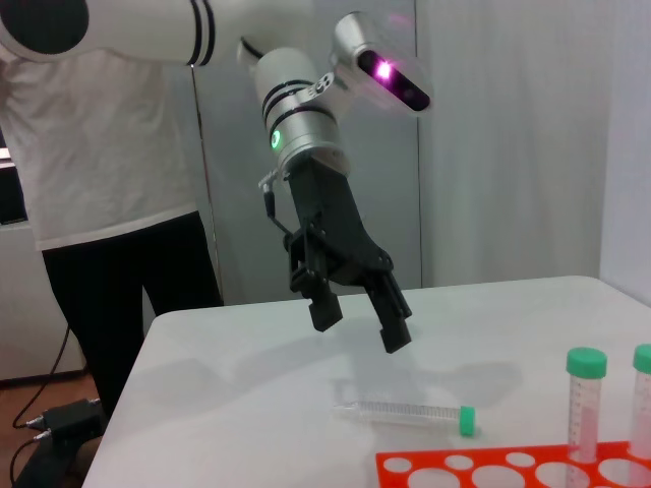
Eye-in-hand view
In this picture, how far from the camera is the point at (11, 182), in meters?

The camera is 2.256 m from the point at (11, 182).

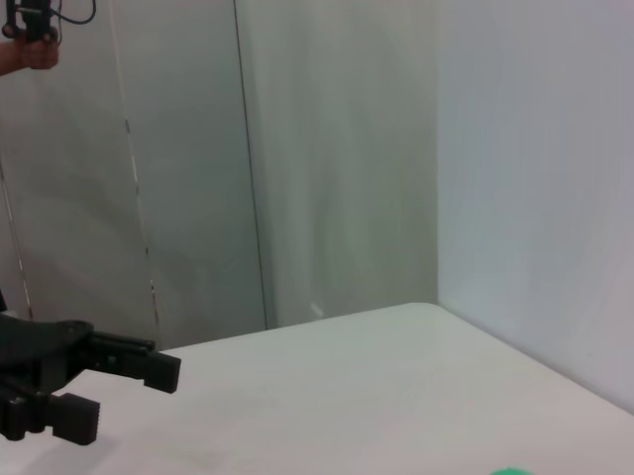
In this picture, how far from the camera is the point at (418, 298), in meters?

The camera is 1.097 m from the point at (418, 298).

